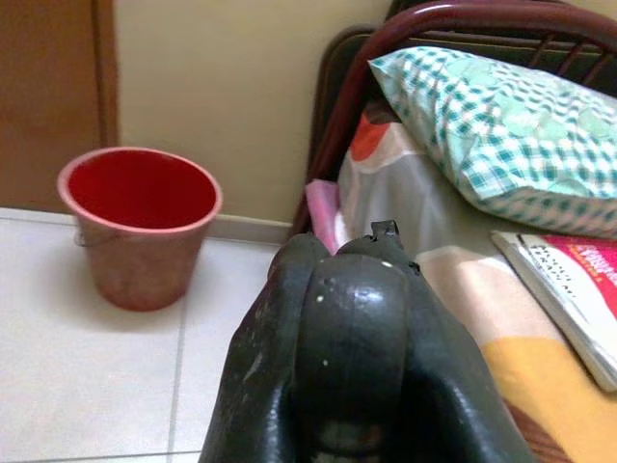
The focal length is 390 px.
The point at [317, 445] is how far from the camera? 61 mm.
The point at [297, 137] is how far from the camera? 978 mm.
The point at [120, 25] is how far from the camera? 777 mm.
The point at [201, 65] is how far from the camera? 841 mm.
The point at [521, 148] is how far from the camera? 478 mm.
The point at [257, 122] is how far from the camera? 939 mm.
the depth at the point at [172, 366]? 847 mm.
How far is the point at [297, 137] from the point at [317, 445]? 953 mm.
